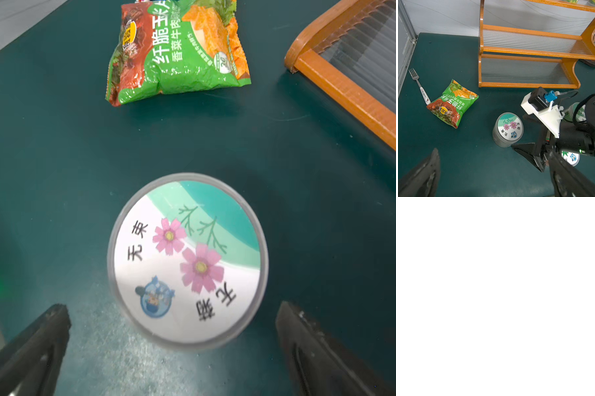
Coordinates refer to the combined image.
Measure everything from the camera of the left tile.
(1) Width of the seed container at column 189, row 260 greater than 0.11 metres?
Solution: no
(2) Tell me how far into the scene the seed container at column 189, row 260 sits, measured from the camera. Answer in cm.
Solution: approx. 12 centimetres
